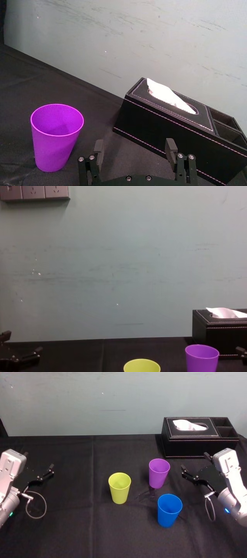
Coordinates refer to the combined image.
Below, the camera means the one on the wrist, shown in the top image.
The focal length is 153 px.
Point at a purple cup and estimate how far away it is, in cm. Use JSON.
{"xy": [56, 136], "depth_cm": 17.0}
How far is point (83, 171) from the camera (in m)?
0.142
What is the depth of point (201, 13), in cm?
53.0
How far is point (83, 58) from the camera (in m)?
0.747
